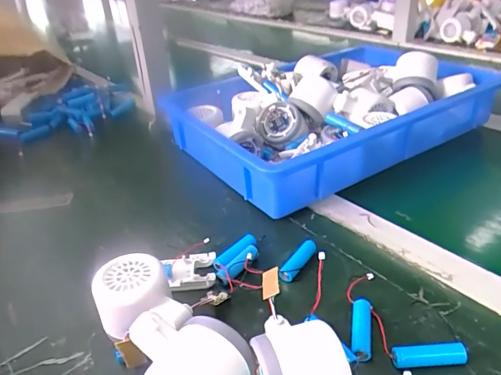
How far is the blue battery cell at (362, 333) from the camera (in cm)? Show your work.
Opposite edges: (361, 298), (361, 361)
Physical size ≈ 4.9 cm
Size in pixels = 361 - 298 = 63 px
Focal length ≈ 430 px
Distance from the camera = focal length × physical size / size in pixels = 430 × 4.9 / 63 = 33.4 cm
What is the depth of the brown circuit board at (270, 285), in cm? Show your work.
Opposite edges: (269, 269), (271, 297)
Physical size ≈ 2.3 cm
Size in pixels = √((271 - 269)² + (297 - 269)²) = 28 px
Distance from the camera = focal length × physical size / size in pixels = 430 × 2.3 / 28 = 35.3 cm
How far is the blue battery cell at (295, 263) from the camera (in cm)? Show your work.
Opposite edges: (313, 241), (281, 280)
Physical size ≈ 4.8 cm
Size in pixels = √((313 - 281)² + (280 - 241)²) = 50 px
Distance from the camera = focal length × physical size / size in pixels = 430 × 4.8 / 50 = 41.3 cm
